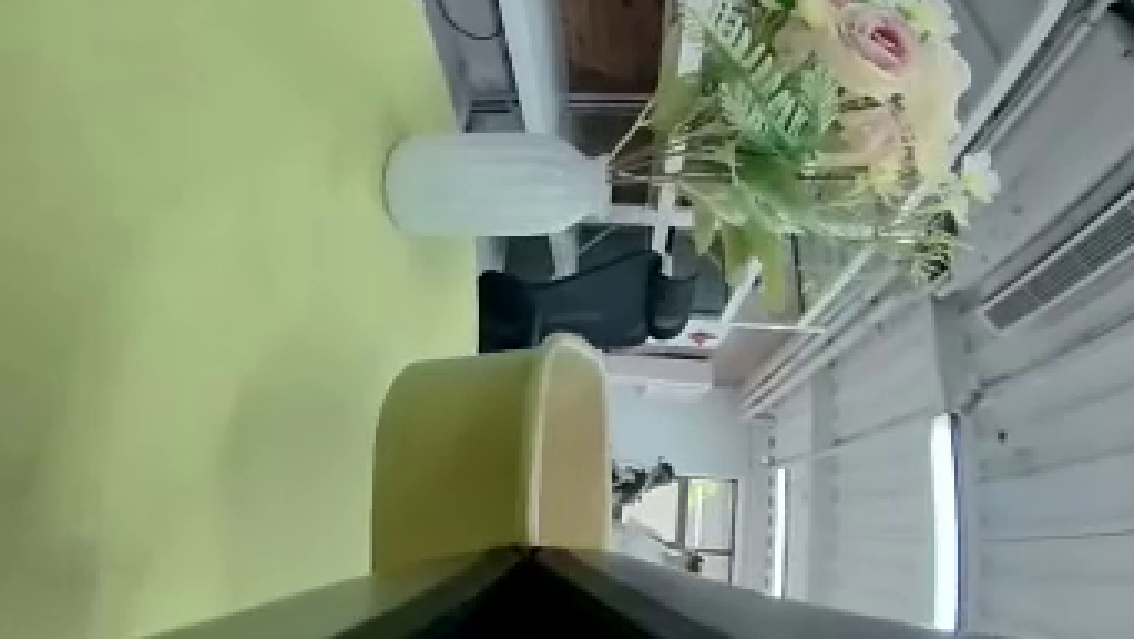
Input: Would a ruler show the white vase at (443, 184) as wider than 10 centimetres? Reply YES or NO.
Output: NO.
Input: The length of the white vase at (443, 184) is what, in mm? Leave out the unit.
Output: 127
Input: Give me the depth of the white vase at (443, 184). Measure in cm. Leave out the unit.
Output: 28.2
